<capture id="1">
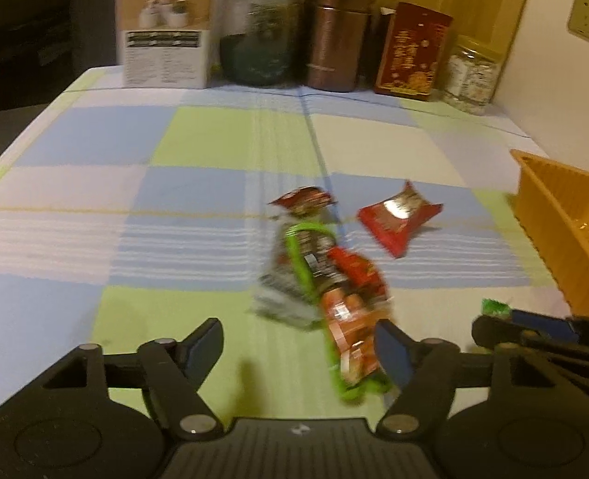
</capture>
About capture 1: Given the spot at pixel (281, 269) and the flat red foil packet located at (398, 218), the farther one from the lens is the flat red foil packet located at (398, 218).
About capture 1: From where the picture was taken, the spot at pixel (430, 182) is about 36.4 centimeters away.
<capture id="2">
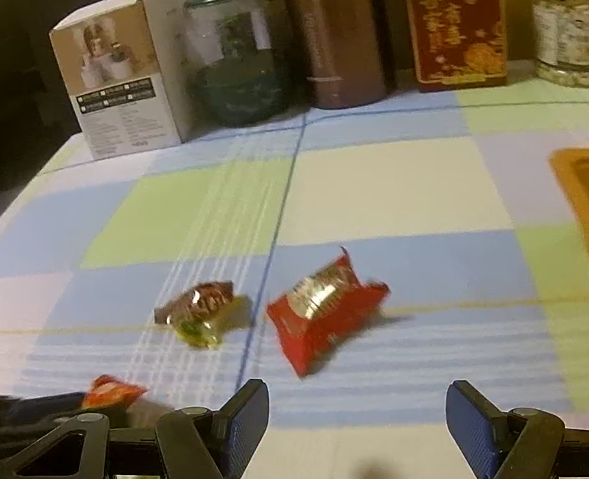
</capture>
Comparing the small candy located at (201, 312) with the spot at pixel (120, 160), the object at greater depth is the spot at pixel (120, 160).
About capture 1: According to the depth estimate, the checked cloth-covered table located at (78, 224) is 24.6 centimeters from the camera.
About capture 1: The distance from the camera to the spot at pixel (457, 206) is 33.7 centimeters.
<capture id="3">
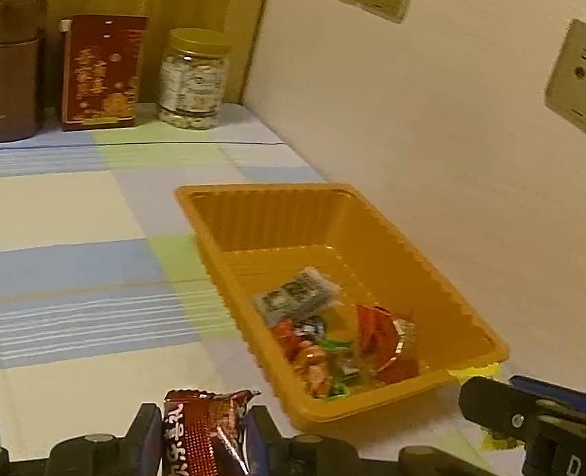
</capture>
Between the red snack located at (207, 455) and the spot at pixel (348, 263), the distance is 43.2 centimeters.
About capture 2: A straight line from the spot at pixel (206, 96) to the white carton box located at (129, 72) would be 9.7 centimeters long.
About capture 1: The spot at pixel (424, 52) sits 49.6 centimeters from the camera.
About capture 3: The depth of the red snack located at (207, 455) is 13.8 centimeters.
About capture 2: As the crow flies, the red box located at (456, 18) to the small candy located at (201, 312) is 40.1 centimeters.
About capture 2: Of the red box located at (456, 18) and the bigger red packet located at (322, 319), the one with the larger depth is the red box.
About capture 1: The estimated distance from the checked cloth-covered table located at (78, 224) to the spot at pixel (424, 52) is 55.7 centimeters.
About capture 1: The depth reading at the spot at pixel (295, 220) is 25.8 centimeters.
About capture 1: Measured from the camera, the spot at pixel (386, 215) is 27.6 centimeters away.
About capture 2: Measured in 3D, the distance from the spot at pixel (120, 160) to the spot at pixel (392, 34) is 36.4 centimeters.
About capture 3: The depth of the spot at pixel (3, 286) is 39.4 centimeters.
